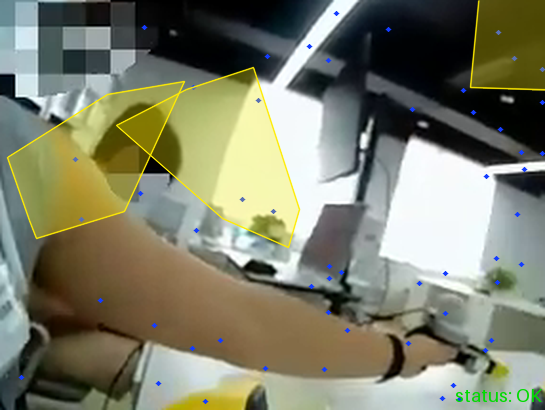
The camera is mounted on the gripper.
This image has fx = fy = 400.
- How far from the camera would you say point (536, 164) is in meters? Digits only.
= 4.43
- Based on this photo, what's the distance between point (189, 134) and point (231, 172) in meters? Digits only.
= 0.75
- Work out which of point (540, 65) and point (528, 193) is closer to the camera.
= point (540, 65)
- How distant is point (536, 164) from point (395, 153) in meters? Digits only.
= 1.99
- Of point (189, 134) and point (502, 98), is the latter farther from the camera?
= No
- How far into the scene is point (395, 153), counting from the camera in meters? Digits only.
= 5.52
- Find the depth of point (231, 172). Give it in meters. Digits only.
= 5.22
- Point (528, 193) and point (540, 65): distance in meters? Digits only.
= 3.54
